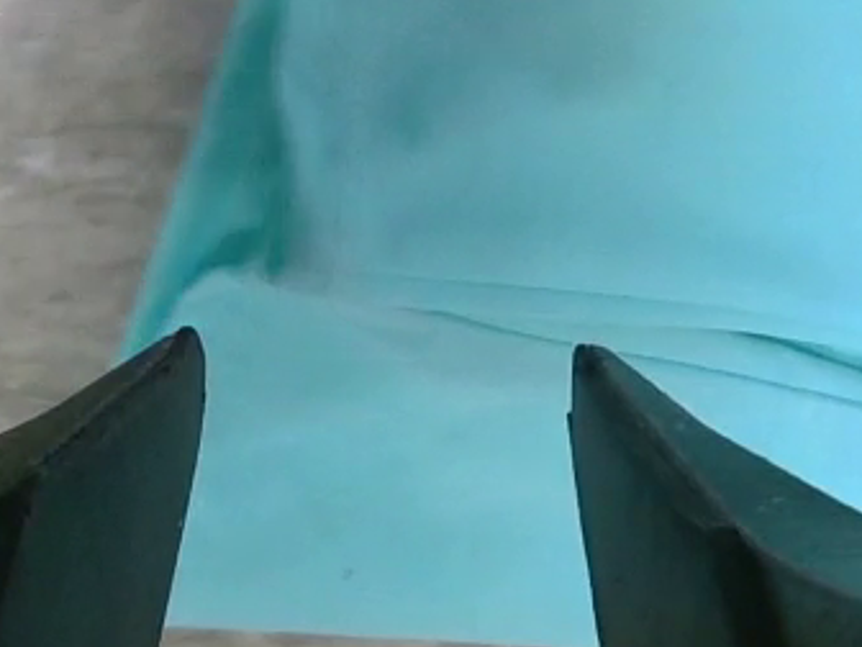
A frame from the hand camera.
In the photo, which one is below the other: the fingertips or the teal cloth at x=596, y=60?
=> the fingertips
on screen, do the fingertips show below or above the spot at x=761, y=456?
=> above
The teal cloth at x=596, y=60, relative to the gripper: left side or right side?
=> right
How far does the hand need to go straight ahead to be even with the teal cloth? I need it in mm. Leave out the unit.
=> 84
